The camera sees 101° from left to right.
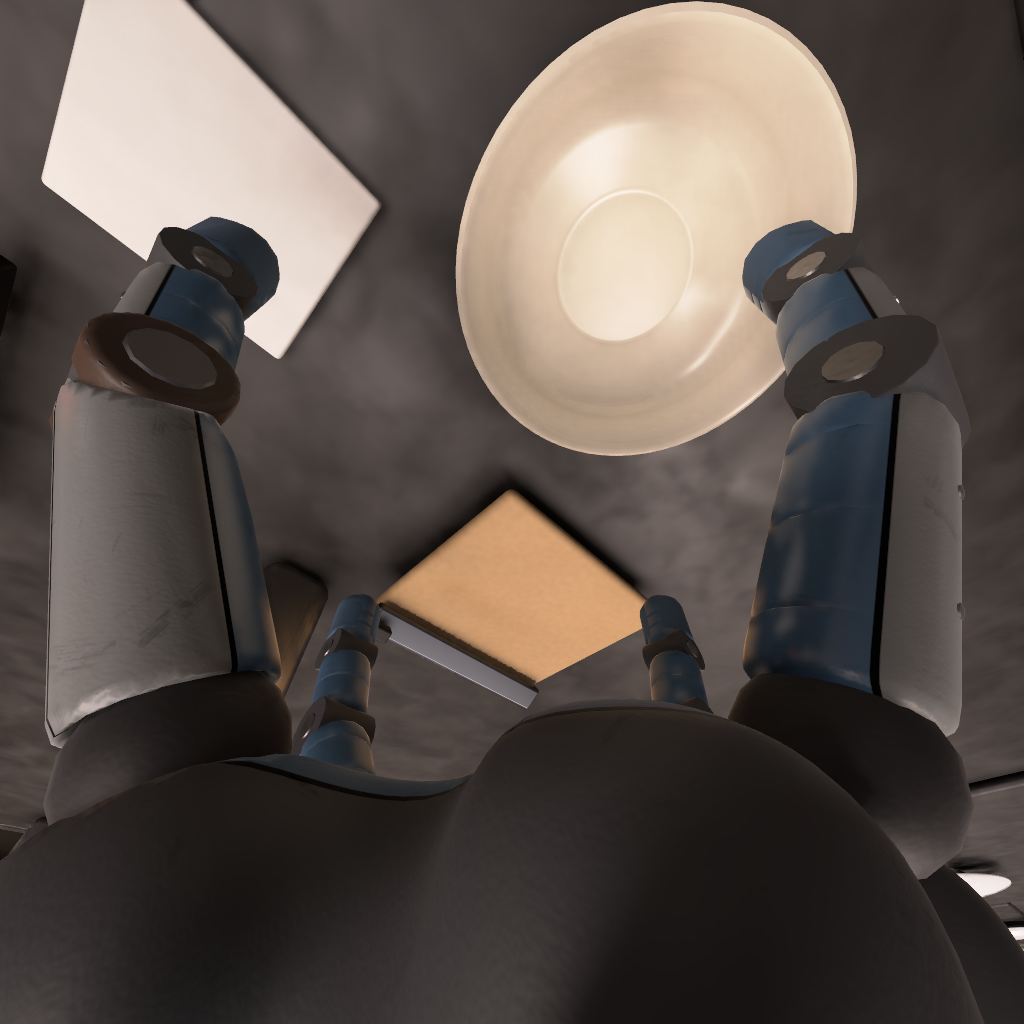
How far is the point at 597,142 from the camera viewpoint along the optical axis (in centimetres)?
15.3

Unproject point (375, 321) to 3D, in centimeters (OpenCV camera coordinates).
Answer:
(-6.6, -9.2, 20.4)

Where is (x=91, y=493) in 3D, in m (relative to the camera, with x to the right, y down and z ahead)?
(-0.055, -0.002, 0.055)

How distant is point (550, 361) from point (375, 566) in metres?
0.195

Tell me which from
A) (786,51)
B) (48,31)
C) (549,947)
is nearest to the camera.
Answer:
(549,947)

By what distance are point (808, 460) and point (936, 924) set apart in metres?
0.056

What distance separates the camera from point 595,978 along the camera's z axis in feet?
0.073

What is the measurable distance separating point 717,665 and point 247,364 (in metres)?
0.429

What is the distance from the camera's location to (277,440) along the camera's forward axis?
0.244 m

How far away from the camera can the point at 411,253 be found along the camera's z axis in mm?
187

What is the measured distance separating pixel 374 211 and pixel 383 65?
44 mm

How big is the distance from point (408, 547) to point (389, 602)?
0.041 m

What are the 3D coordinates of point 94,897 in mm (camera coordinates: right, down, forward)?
(-31, 29, 32)

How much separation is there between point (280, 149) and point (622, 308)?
15.0 cm

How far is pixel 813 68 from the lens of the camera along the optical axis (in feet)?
0.392

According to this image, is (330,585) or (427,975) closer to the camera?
(427,975)

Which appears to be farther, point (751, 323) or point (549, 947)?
point (751, 323)

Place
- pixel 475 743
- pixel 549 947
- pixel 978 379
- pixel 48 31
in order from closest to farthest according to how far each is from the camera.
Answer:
pixel 549 947, pixel 48 31, pixel 978 379, pixel 475 743

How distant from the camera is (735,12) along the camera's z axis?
11.3 centimetres

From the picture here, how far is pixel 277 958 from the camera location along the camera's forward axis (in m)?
0.034

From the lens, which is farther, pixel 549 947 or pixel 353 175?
pixel 353 175

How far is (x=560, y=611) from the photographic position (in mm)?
302

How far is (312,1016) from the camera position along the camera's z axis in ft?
0.106
